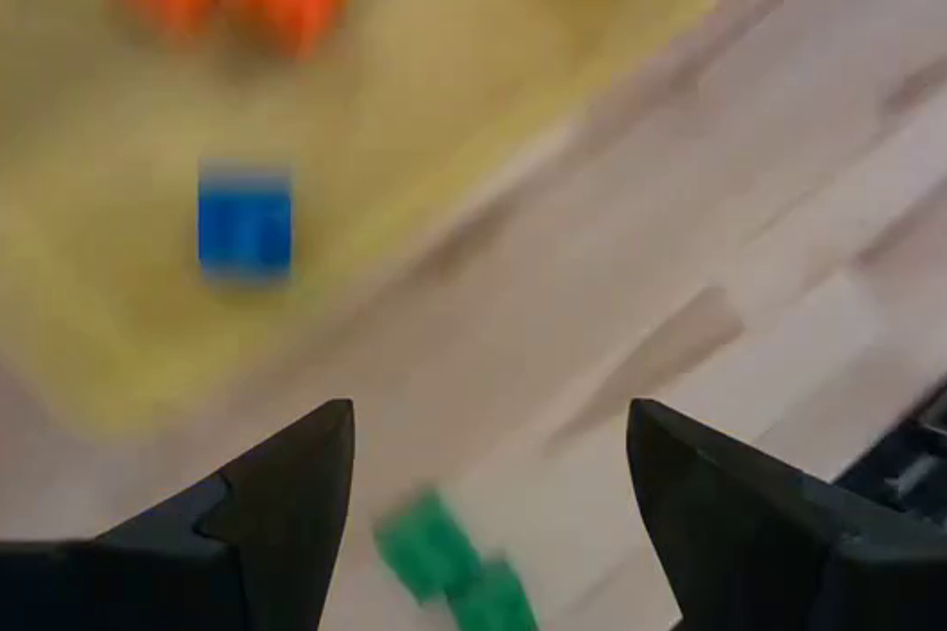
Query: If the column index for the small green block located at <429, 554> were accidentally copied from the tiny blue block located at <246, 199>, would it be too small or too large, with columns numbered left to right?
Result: Too small.
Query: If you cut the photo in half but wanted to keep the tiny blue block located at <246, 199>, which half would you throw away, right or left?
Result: Right.
